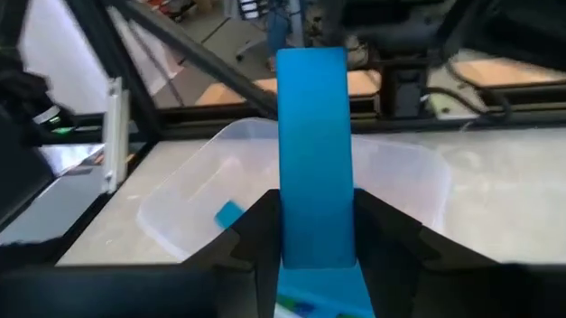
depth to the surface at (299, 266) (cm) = 9
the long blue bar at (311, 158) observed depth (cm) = 10
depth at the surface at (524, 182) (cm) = 27
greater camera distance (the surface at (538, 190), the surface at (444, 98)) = surface at (444, 98)
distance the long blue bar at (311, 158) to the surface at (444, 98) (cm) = 32
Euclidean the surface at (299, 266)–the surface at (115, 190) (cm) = 36
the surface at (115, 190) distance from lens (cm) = 38
